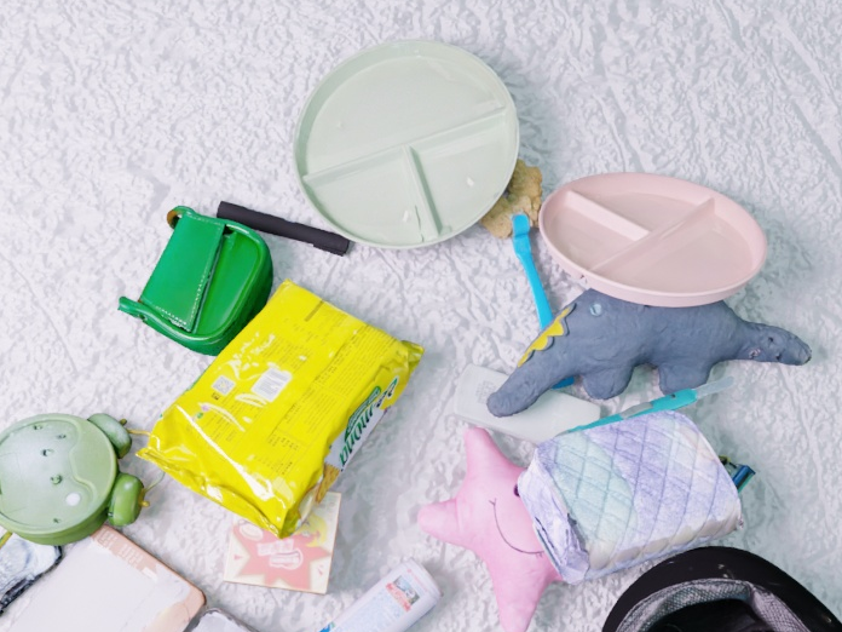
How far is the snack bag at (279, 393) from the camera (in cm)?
101.1
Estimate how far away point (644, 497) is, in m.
1.009
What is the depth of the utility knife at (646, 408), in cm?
111.1
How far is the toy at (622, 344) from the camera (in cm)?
112.2
